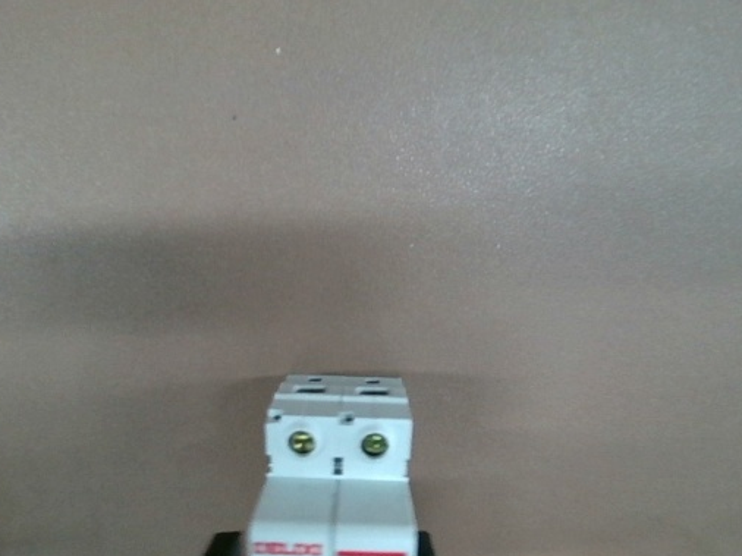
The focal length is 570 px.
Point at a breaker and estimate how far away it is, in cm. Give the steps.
Position in the image: (332, 531)
Endpoints: (250, 539), (415, 539)
Apparent span = 415 - 250 = 165 px
True span ~ 3.6 cm
Depth = focal length * true span / apparent span = 570 * 3.6 / 165 = 12.4 cm
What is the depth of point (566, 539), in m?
0.19
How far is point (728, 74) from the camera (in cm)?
15.7
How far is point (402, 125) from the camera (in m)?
0.16
